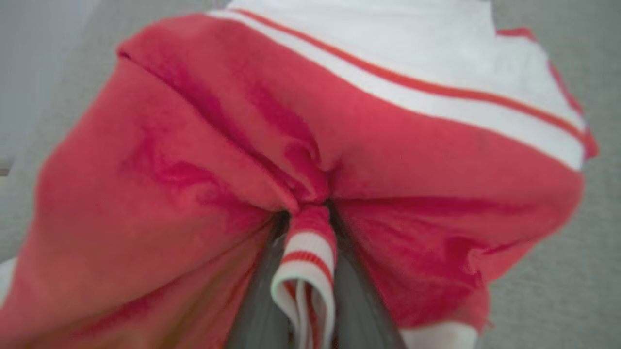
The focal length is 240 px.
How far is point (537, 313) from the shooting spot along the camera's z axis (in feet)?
0.36

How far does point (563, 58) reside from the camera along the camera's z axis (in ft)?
0.53

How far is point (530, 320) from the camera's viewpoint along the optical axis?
0.359ft

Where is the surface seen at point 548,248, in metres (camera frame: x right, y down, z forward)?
(0.128, 0.043, 0.120)

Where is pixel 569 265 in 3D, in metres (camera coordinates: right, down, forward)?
(0.138, 0.052, 0.118)

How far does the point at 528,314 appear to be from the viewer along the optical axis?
11.0cm

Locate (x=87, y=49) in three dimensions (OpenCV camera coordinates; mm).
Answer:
(-164, -88, 169)

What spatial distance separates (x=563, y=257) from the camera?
0.389ft

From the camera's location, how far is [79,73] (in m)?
0.16

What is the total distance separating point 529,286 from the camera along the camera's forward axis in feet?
0.37

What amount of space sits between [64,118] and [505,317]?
279mm

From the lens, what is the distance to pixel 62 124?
0.489 feet

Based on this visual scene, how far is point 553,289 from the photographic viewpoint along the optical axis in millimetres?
114
